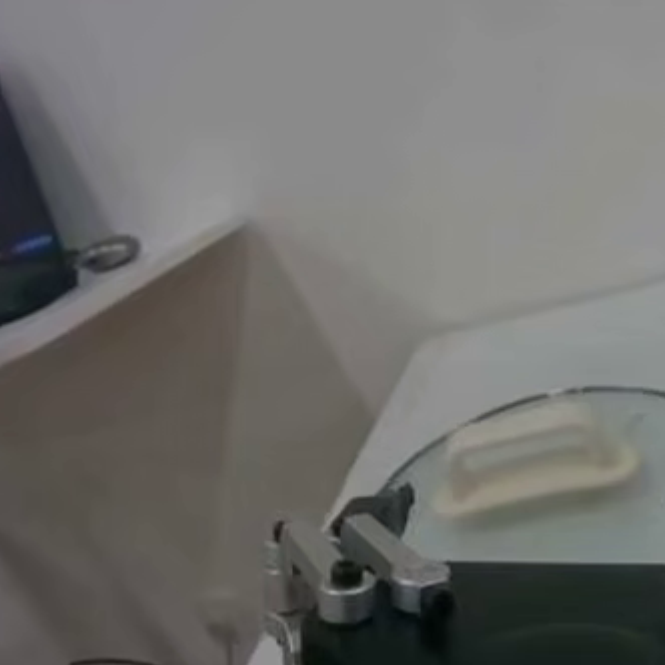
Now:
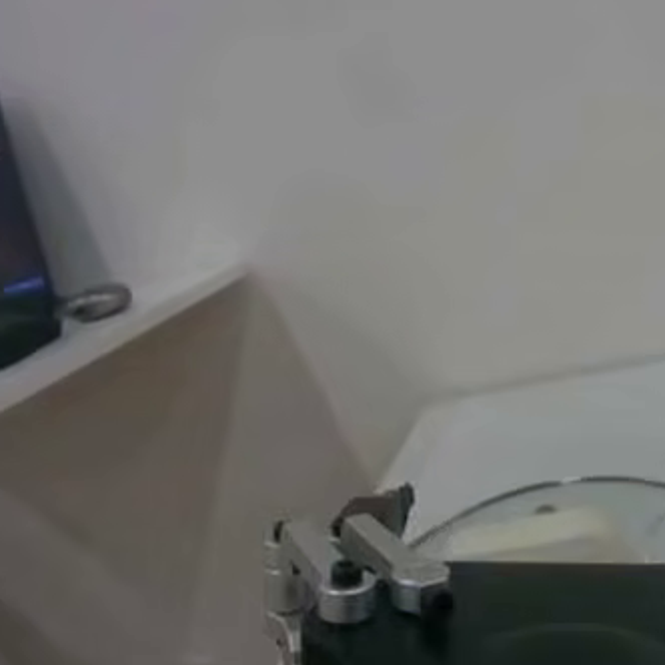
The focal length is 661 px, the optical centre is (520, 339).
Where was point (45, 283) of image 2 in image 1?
[52, 240]
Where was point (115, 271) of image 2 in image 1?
[118, 226]
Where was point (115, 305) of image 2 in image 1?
[125, 255]
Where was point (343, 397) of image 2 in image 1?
[343, 338]
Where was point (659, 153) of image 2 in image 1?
[631, 89]
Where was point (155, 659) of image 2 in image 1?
[179, 597]
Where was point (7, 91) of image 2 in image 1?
[0, 55]
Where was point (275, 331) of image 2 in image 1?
[275, 278]
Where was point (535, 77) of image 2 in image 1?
[511, 20]
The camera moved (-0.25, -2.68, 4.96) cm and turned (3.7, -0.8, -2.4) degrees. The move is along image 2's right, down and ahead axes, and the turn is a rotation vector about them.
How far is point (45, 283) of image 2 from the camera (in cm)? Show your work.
Match in image 1: (52, 240)
Lens distortion: small
Corrected for the turn = (52, 240) rotated by (-3.7, 0.8, 2.4) degrees = (73, 265)
Parallax in x = 73 - 45 = 28 px
Pixels from centre = 73 - 520 = -447 px
Depth = (focal length * move right - pixels from centre * move ahead) / parallax = (661 * (-0.25) - (-447) * 4.96) / 28 = (-165.25 - (-2217.12)) / 28 = 2051.87 / 28 = 73.3 cm
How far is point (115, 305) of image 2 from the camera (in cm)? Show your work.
Match in image 1: (125, 255)
Lens distortion: small
Corrected for the turn = (125, 255) rotated by (-3.7, 0.8, 2.4) degrees = (143, 283)
Parallax in x = 143 - 115 = 28 px
Pixels from centre = 143 - 520 = -377 px
Depth = (focal length * move right - pixels from centre * move ahead) / parallax = (661 * (-0.25) - (-377) * 4.96) / 28 = (-165.25 - (-1869.92)) / 28 = 1704.67 / 28 = 60.9 cm
